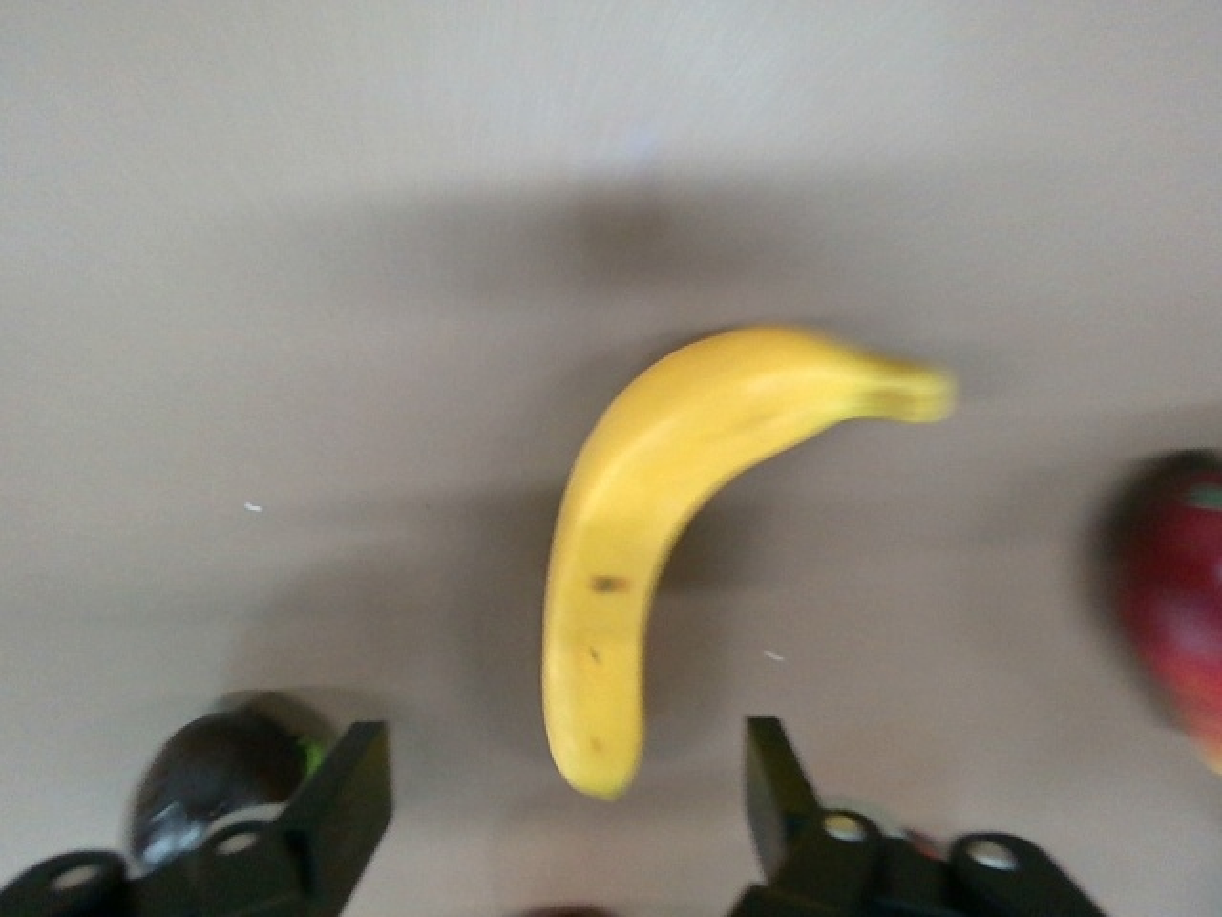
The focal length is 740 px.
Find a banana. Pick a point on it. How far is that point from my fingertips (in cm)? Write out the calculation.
Where the fingertips would meet: at (570, 746), depth ≈ 16.4 cm
Banana: at (739, 396), depth ≈ 20.5 cm
Ahead = object depth - fingertip depth = 20.5 - 16.4 = 4.1 cm
Right of the fingertips ≈ 4.4 cm
Down from the fingertips ≈ -8.2 cm
Straight-line distance = √(ahead² + right² + down²) = √(4.1² + 4.4² + (-8.2)²) = 10.2 cm
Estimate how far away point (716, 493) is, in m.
0.250
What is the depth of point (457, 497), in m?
0.254
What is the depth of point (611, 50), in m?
0.197
